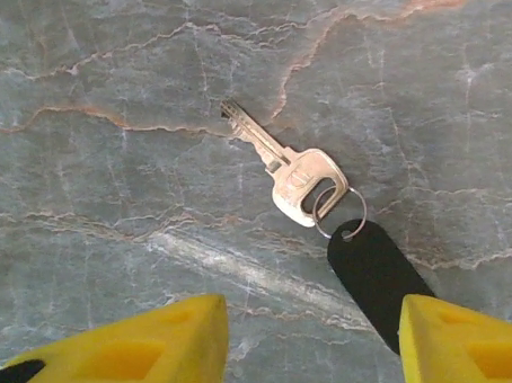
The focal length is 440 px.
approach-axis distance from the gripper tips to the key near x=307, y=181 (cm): 5.9
